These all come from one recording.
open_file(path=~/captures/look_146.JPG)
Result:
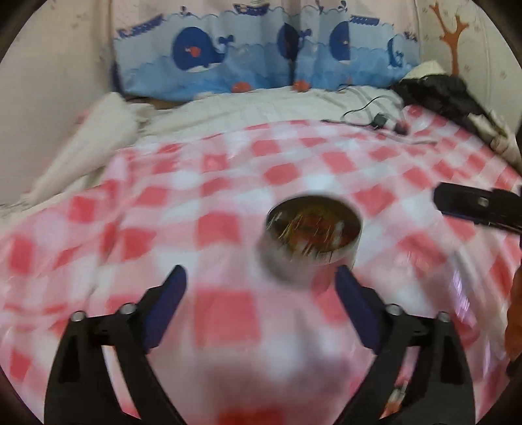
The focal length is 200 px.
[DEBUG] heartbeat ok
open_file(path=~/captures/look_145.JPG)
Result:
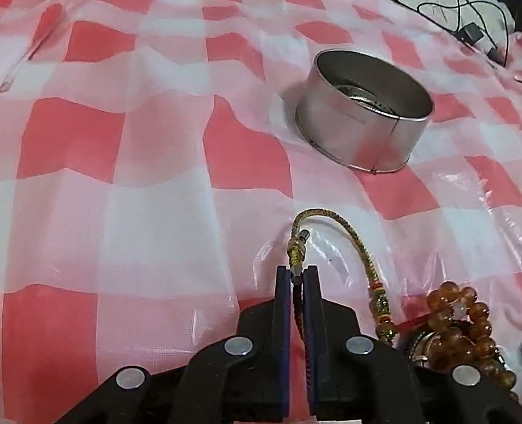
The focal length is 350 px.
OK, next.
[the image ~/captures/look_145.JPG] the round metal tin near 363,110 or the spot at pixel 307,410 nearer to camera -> Looks like the spot at pixel 307,410.
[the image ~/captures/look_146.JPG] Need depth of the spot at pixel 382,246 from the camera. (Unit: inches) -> 7.5 inches, roughly.
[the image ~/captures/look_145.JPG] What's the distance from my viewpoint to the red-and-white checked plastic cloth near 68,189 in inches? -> Estimated at 5.6 inches.
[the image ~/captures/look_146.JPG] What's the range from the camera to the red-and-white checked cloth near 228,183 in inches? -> I'd estimate 12.8 inches.
